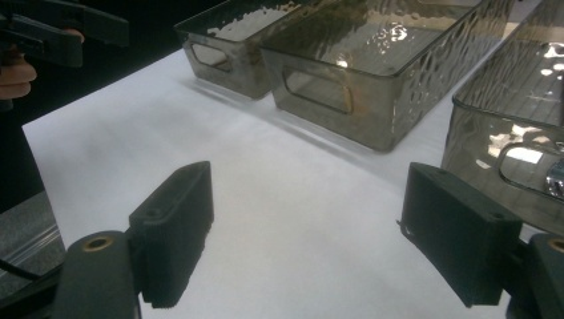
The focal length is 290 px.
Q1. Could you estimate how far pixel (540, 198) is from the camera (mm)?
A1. 167 mm

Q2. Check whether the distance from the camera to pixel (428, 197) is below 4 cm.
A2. nope

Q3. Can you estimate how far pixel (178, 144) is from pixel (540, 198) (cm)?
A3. 31.8 cm

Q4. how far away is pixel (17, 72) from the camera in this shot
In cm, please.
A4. 26.8 cm

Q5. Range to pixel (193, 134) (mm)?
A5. 340 mm

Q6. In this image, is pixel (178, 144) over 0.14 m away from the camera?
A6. yep

